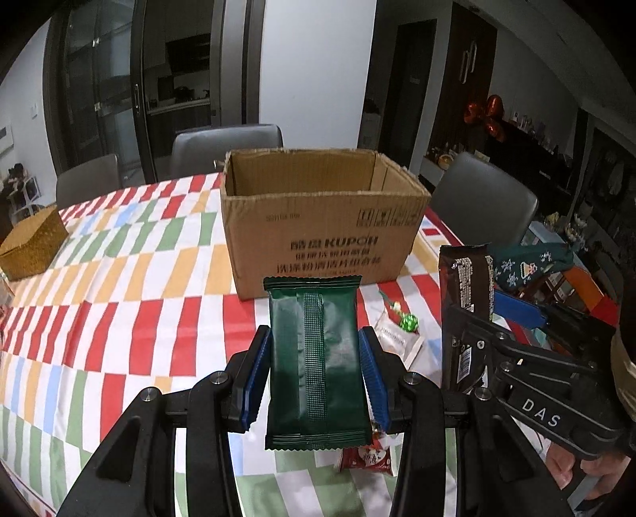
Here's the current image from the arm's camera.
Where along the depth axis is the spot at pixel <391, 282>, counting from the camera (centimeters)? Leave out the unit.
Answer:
35.7
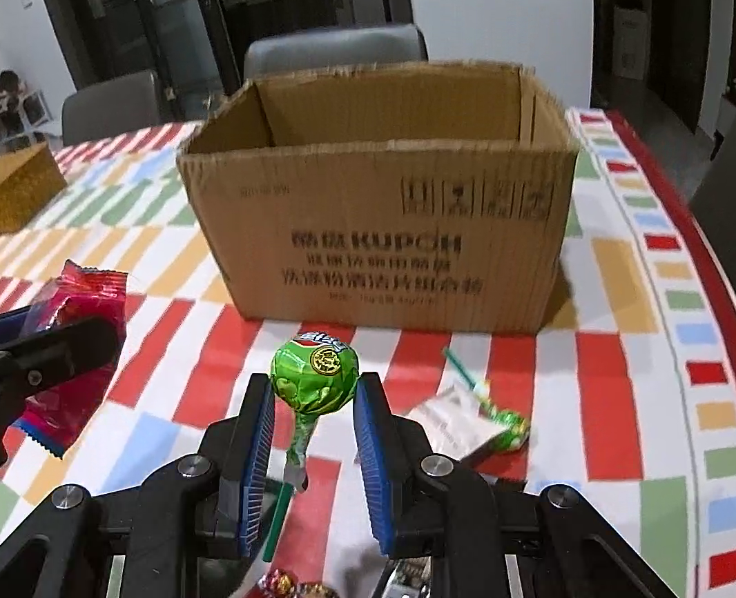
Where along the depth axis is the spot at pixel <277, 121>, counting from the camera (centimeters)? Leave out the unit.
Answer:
34.9
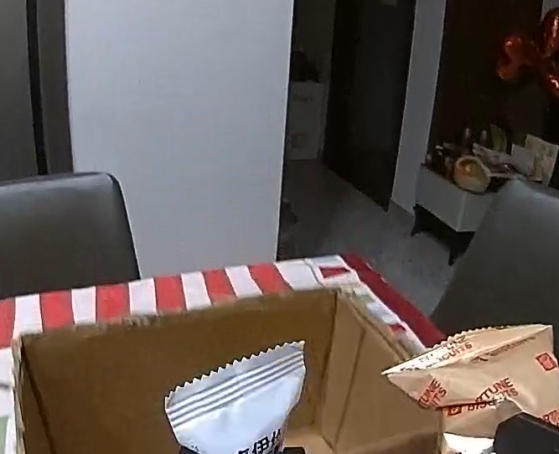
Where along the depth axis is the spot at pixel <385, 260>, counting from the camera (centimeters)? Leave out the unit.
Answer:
241.1
